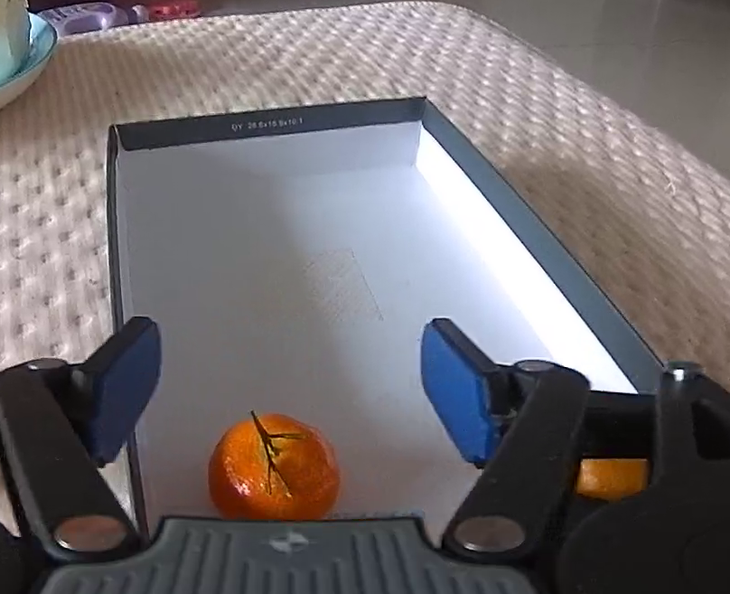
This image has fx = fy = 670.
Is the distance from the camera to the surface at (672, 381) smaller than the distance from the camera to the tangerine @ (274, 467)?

yep

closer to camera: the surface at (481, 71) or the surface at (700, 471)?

the surface at (700, 471)

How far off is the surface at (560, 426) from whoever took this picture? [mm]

89 mm

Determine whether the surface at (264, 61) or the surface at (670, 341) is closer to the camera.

the surface at (670, 341)

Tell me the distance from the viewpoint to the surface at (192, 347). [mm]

259 mm

